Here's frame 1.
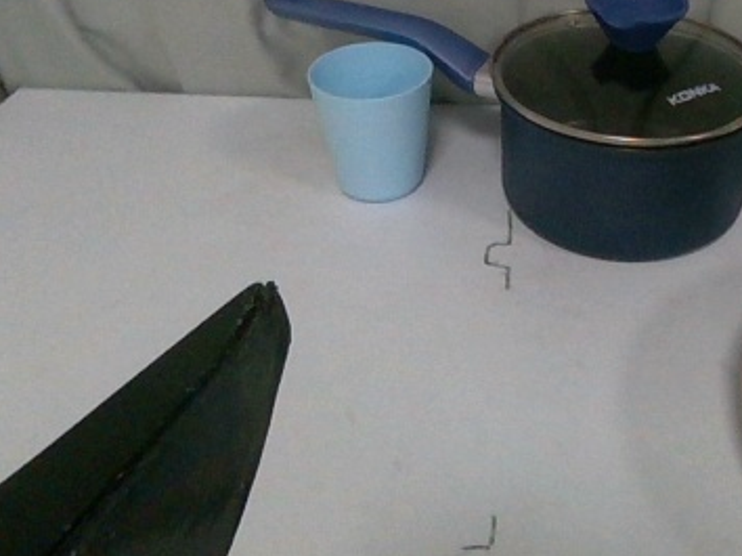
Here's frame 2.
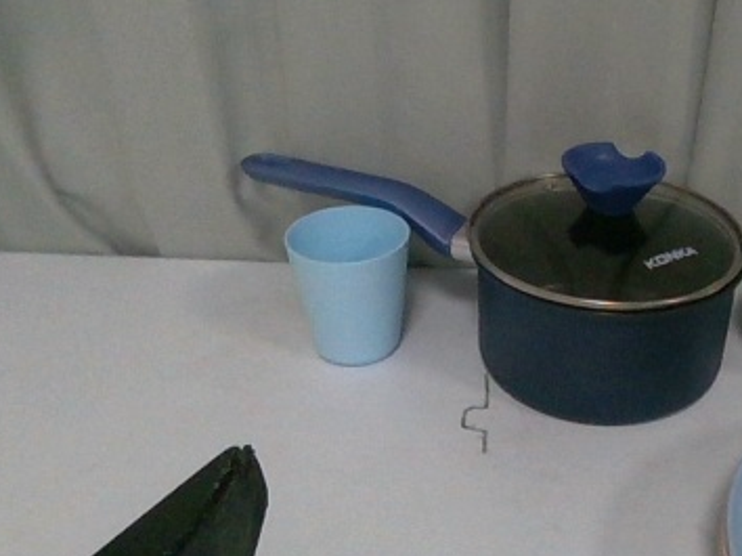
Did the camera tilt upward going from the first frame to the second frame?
yes
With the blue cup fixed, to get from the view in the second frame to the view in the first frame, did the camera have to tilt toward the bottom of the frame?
yes
